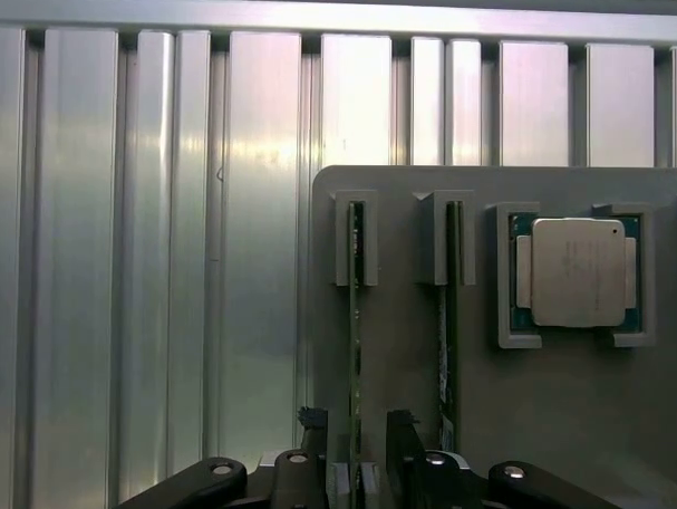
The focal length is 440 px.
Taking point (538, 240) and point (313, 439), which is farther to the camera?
point (538, 240)

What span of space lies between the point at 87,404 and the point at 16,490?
4.6 centimetres

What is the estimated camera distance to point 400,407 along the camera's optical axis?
18.0cm

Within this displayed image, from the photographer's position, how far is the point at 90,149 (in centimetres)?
18.8

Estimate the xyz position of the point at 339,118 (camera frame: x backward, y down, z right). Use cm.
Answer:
(-19.2, -5.9, 0.0)

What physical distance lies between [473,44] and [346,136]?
7.1 centimetres

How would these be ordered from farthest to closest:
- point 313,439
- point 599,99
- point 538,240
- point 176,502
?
point 599,99 > point 538,240 > point 313,439 > point 176,502

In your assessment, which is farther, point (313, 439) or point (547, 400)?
point (547, 400)

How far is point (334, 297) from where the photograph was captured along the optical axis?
184 millimetres

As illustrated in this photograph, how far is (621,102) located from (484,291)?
0.358 feet

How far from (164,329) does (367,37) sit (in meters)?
0.156

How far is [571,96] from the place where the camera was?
0.200m

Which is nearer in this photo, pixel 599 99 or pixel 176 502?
pixel 176 502

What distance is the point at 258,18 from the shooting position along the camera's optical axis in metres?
0.193

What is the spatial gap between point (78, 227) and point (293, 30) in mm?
127

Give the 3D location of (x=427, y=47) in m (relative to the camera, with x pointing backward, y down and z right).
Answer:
(-0.196, -0.092, 0.040)

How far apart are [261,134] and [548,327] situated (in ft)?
0.483

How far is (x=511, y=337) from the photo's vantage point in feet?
0.568

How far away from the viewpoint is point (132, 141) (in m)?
0.190

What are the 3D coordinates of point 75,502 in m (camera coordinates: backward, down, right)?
(-0.182, 0.105, -0.112)

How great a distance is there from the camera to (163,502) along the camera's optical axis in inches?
3.19

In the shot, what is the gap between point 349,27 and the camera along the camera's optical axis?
19.4 cm

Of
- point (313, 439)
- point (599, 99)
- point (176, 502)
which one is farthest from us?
point (599, 99)
